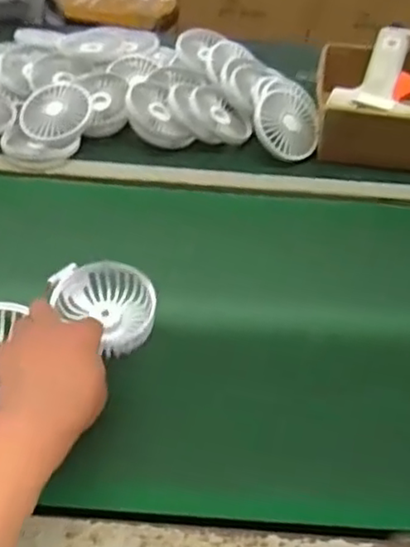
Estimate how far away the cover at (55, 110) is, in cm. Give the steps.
Edges: (18, 114), (91, 114)
Physical size ≈ 8.9 cm
Apparent size = 91 − 18 = 73 px
Focal length ≈ 650 px
Depth = focal length × physical size ÷ apparent size = 650 × 8.9 ÷ 73 = 79.2 cm
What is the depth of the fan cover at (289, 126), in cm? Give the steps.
Edges: (285, 79), (285, 162)
Physical size ≈ 10.0 cm
Apparent size = 162 − 79 = 83 px
Depth = focal length × physical size ÷ apparent size = 650 × 10.0 ÷ 83 = 78.3 cm
